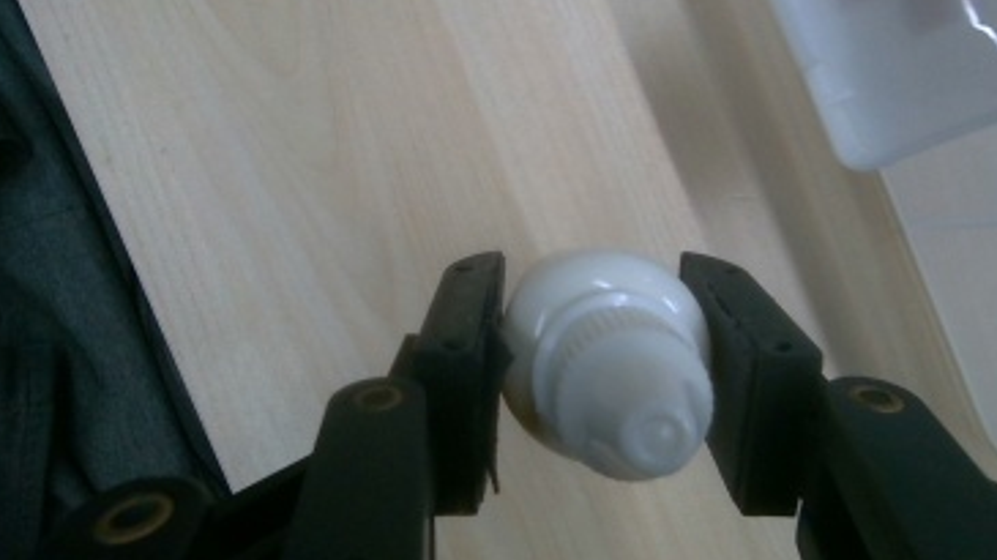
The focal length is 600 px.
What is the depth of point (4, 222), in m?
0.245
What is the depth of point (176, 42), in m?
0.166
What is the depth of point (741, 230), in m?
0.175
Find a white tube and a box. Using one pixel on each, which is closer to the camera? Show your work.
White tube: at (605, 353), depth ≈ 7.3 cm
Box: at (927, 45), depth ≈ 10.9 cm
Comparison: 7.3 < 10.9
Answer: white tube
